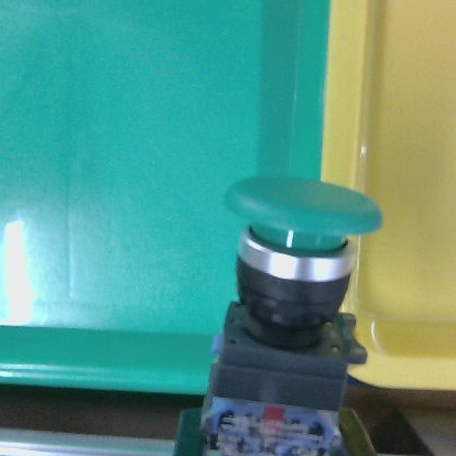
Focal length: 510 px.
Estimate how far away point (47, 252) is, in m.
0.253
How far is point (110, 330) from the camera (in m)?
0.257
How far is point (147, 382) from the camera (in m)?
0.236
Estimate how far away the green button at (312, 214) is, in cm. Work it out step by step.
True size ≈ 3.9 cm
Endpoints: (228, 206), (380, 222)
Apparent size = √((380 − 228)² + (222 − 206)²) = 153 px
Distance from the camera = focal length × true size / apparent size = 510 × 3.9 / 153 = 13.0 cm
